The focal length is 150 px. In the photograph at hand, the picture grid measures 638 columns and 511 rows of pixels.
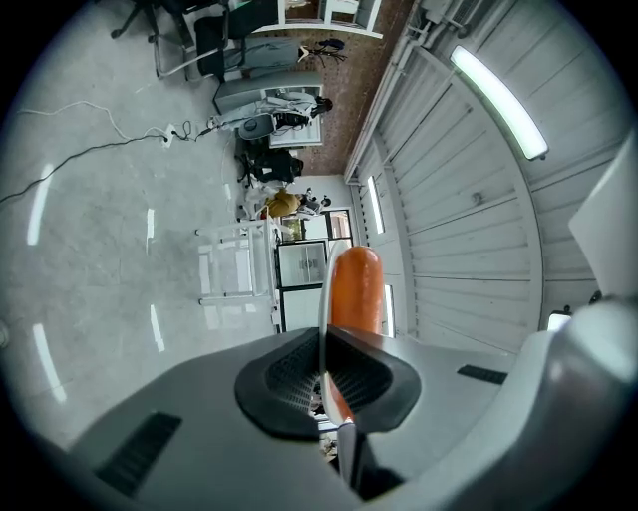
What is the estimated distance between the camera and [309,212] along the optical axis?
3027 millimetres

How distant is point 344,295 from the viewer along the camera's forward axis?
11.8 centimetres

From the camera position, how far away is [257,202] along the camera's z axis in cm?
262.5

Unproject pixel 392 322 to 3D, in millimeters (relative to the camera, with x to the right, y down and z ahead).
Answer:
(1351, 1288, 2544)

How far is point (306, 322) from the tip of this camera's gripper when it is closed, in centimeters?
121.5

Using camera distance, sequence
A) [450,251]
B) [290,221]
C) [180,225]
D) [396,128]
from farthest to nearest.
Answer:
1. [290,221]
2. [396,128]
3. [450,251]
4. [180,225]

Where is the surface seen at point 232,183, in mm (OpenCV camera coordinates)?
(-1418, -1158, 2098)

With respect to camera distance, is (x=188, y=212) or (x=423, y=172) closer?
(x=188, y=212)

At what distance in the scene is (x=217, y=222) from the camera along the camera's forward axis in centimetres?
166.6

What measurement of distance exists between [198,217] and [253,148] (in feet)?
6.872

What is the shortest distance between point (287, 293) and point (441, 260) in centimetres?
202.8

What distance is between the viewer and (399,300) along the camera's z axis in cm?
283.6

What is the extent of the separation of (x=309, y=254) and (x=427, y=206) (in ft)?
6.094

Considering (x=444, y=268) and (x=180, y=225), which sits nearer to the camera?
(x=180, y=225)

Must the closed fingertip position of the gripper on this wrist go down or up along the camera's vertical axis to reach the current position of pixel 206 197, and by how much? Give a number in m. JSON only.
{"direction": "up", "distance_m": 0.718}

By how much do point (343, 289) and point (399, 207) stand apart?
2848 millimetres

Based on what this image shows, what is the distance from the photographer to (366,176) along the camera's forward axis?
3.620 m

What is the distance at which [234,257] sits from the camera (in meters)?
2.015

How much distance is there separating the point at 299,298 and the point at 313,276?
1.179 ft

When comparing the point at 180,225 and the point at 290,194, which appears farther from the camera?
the point at 290,194

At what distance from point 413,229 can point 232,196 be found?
2989mm

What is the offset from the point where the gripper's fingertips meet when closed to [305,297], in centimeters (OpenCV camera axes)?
(-13.7, 31.6, 114.3)

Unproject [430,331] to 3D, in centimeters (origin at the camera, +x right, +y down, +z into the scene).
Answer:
(176.5, 124.6, 195.6)

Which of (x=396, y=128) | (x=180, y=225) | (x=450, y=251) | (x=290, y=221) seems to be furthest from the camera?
(x=290, y=221)

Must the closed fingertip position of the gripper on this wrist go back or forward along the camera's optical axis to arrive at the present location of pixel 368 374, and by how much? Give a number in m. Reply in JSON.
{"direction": "back", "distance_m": 0.043}

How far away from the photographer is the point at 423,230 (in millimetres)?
2051

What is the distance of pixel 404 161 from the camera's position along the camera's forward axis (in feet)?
7.102
